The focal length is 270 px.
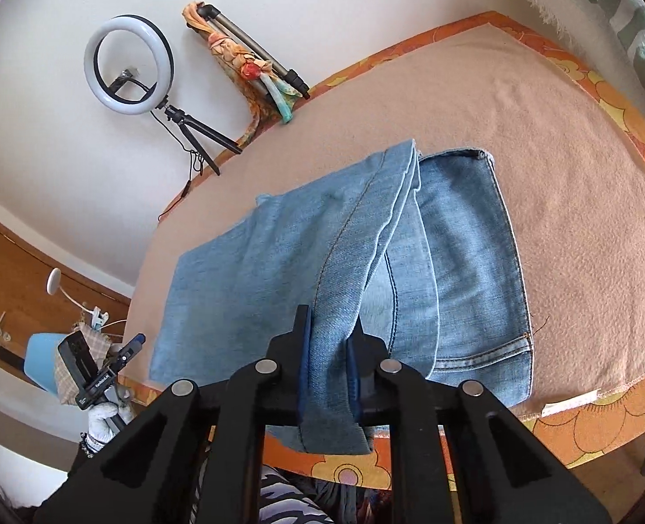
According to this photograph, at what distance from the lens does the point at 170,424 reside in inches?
2.10

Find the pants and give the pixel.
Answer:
[277, 267]

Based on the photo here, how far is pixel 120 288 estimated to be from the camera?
1.71 m

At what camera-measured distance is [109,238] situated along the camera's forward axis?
43.59 inches

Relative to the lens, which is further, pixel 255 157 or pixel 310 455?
pixel 255 157

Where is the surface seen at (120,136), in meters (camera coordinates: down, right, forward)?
(-0.370, -0.617, 0.580)

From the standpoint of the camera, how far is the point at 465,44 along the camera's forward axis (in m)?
0.28

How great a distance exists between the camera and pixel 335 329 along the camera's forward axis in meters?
0.10

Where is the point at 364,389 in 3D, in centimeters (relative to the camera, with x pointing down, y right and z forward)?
(3.9, 1.2, 7.4)

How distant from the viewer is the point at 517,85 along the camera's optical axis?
0.20 metres

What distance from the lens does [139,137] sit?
1.960 feet

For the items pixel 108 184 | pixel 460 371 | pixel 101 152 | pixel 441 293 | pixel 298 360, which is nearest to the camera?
pixel 298 360

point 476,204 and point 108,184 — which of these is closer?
point 476,204

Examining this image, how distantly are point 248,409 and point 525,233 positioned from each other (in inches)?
8.01

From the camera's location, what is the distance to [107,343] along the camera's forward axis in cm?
81.1

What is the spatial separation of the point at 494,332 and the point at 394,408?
104mm

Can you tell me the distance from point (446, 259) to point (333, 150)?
243mm

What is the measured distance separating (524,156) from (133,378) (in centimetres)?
78.0
